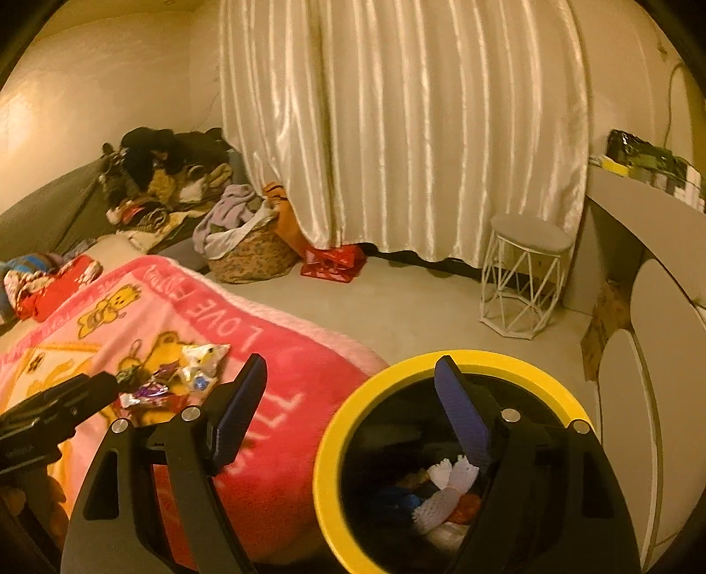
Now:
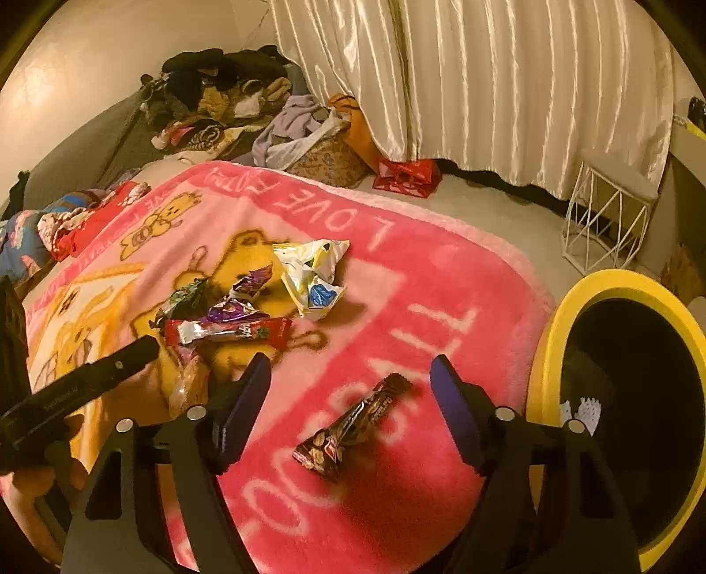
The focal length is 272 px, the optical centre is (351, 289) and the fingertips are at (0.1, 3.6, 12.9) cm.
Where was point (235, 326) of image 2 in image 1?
[153, 399]
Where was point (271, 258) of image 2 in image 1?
[179, 355]
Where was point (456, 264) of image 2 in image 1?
[294, 361]
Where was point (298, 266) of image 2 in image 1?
[193, 362]
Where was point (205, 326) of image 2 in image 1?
[136, 397]
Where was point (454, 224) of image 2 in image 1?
[307, 328]
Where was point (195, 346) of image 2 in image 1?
[130, 410]
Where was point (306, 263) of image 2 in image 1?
[197, 361]
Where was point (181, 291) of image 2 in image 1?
[123, 372]
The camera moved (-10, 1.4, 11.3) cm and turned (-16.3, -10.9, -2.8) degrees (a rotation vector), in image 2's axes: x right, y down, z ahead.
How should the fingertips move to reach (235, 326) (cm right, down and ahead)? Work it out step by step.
Match in image 1: (153, 399)
Lens distortion: too large to triangulate
Depth: about 19.0 cm
Right of the camera: about -8.8 cm
Down from the camera: about 2.8 cm
From the fingertips = (right, down, depth) - fingertips = (-8.8, 2.8, 19.0) - (0.1, 3.6, 12.9) = (-8.9, -0.8, 6.1) cm
If I closed now, would that point be between the fingertips? no
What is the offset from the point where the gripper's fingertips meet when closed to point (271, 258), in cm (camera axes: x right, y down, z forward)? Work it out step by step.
Match in image 1: (179, 355)
Lens distortion: too large to triangulate
Depth: about 27.5 cm
Right of the camera: about -8.5 cm
Down from the camera: about -3.2 cm
From the fingertips = (right, down, depth) - fingertips = (-8.5, -3.2, 27.5) - (0.1, 3.6, 12.9) = (-8.6, -6.8, 14.6) cm
If I closed now, would that point be between the fingertips? no
